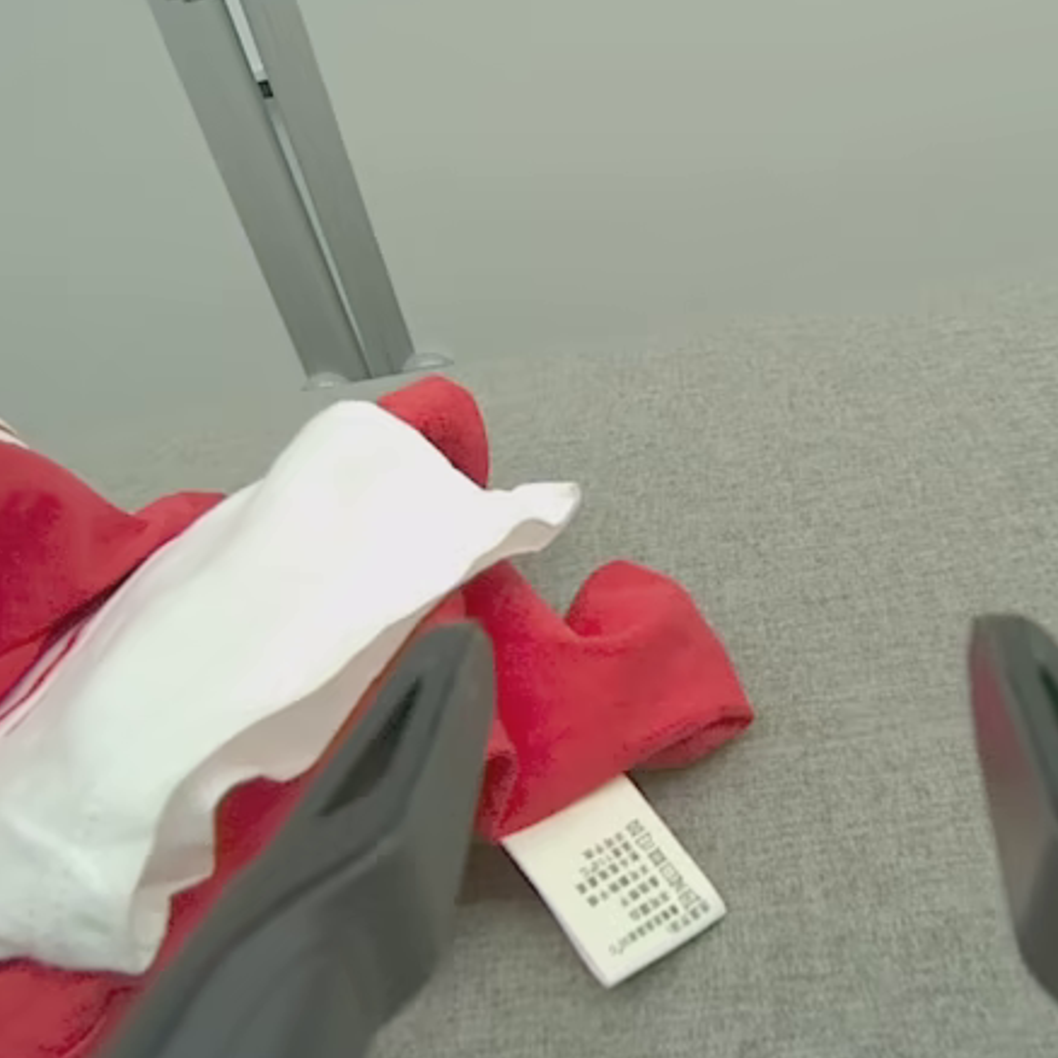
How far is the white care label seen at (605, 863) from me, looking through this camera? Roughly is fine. Looks like 8 in.
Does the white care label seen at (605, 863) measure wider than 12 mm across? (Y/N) Y
